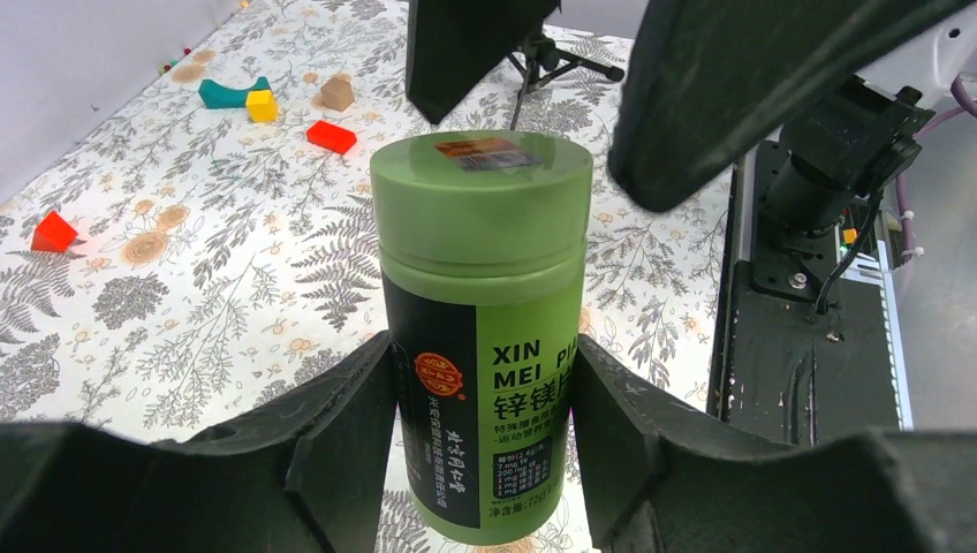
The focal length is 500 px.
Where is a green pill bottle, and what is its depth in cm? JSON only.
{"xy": [479, 190], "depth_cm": 9.1}
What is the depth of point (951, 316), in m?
0.415
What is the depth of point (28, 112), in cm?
53.0
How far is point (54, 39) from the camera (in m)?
0.537
